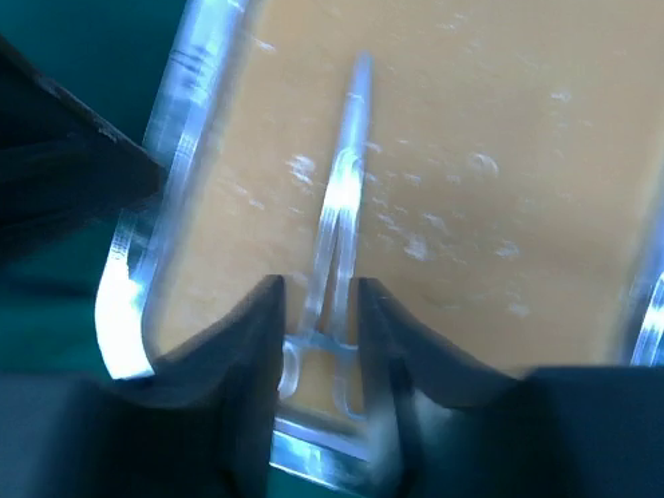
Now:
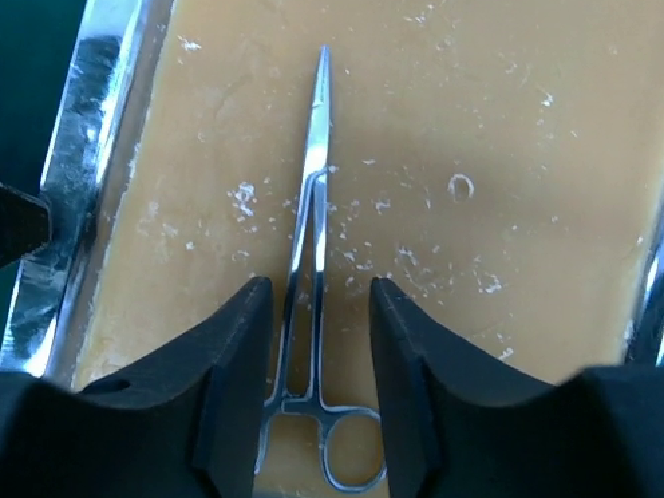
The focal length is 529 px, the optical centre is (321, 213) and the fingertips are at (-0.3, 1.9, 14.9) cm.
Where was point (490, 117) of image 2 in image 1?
[510, 107]
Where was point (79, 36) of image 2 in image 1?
[182, 40]
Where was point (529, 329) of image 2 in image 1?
[539, 291]
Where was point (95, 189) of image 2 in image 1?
[187, 156]
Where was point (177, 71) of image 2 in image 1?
[254, 66]
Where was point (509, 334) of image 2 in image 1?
[520, 293]
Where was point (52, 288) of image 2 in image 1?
[155, 231]
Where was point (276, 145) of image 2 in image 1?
[328, 125]
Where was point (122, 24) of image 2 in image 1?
[213, 32]
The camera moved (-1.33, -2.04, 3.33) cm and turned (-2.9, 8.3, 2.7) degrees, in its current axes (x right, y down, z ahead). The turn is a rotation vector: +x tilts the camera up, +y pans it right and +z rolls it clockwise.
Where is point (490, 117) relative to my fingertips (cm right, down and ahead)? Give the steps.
In image 1: (510, 107)
Lens distortion: small
Corrected for the turn = (510, 107) rotated by (2.9, -8.3, -2.7) degrees = (423, 77)
Parallax in x = 423 − 490 = -67 px
Pixels from centre = 423 − 321 = 102 px
Depth = (focal length × move right − pixels from centre × move ahead) ÷ parallax = (529 × (-1.33) − 102 × 3.33) ÷ (-67) = (-703.57 − 339.66) ÷ (-67) = -1043.23 ÷ (-67) = 15.6 cm
Right of the camera = (x − centre x) × depth ÷ focal length = (490 − 321) × 15.6 ÷ 529 = 5.0 cm
Down from the camera = (y − centre y) × depth ÷ focal length = (117 − 213) × 15.6 ÷ 529 = -2.8 cm
From the fingertips = (right, down, depth) − fingertips = (5.0, -2.8, 15.6) − (-0.3, 1.9, 14.9) = (5.3, -4.7, 0.7) cm
Between the fingers? no
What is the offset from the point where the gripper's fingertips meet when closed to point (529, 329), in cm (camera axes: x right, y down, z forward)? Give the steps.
In image 1: (539, 291)
Lens distortion: small
Corrected for the turn = (539, 291) rotated by (2.9, -8.3, -2.7) degrees = (456, 253)
Parallax in y = 253 − 329 = -76 px
Pixels from centre = 253 − 213 = 40 px
Depth = (focal length × move down − pixels from centre × move ahead) ÷ parallax = (529 × (-2.04) − 40 × 3.33) ÷ (-76) = (-1079.16 − 133.2) ÷ (-76) = -1212.36 ÷ (-76) = 16.0 cm
Right of the camera = (x − centre x) × depth ÷ focal length = (529 − 321) × 16.0 ÷ 529 = 6.3 cm
Down from the camera = (y − centre y) × depth ÷ focal length = (329 − 213) × 16.0 ÷ 529 = 3.5 cm
From the fingertips = (right, down, depth) − fingertips = (6.3, 3.5, 16.0) − (-0.3, 1.9, 14.9) = (6.6, 1.6, 1.1) cm
Between the fingers? no
